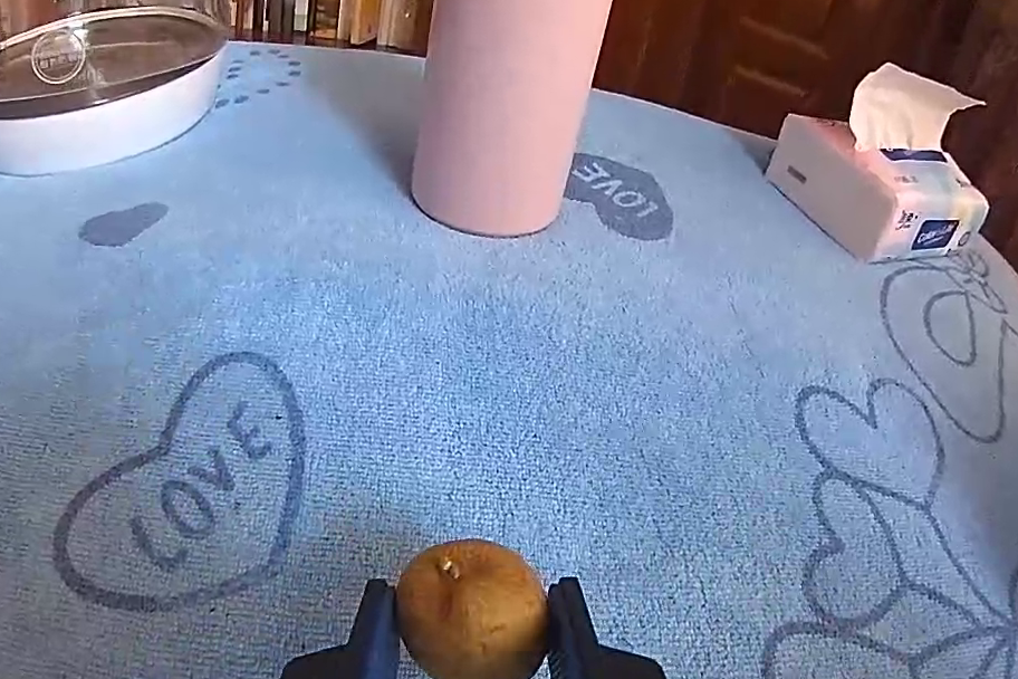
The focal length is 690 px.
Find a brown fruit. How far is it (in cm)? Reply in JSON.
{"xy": [471, 614], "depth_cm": 10.7}
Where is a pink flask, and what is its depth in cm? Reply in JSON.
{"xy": [525, 34], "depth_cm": 20.5}
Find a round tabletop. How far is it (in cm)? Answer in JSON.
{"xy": [480, 380], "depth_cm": 20.0}
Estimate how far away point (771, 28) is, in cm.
96.2
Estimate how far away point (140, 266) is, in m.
0.206
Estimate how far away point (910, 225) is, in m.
0.303
